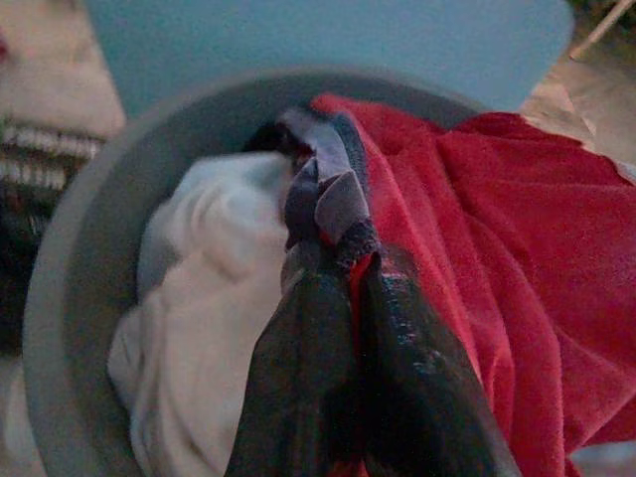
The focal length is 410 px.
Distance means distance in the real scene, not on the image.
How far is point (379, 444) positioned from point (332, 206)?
0.162ft

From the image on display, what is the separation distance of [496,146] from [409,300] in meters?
0.211

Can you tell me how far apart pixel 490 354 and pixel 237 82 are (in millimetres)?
199

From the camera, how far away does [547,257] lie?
0.588 feet

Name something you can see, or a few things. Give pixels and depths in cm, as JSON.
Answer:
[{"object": "bunched grey-purple cloth", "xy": [334, 193], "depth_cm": 9.3}]

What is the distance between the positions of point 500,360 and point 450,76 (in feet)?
0.816

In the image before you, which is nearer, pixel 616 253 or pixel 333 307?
pixel 333 307

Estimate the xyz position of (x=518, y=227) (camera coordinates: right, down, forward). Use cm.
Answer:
(9.5, -0.6, 19.1)

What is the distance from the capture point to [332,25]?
26.7 cm

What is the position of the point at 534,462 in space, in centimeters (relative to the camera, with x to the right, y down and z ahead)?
(5.9, 6.1, 11.0)

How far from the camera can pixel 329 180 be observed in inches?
4.02

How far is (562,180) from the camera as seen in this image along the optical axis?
22.0 cm

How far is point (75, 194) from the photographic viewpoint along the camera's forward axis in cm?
17.3

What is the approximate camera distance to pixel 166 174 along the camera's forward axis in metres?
0.222

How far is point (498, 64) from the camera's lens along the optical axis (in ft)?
1.002

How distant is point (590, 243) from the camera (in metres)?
0.182

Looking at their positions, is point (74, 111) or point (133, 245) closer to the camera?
point (133, 245)

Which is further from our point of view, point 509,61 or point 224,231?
point 509,61
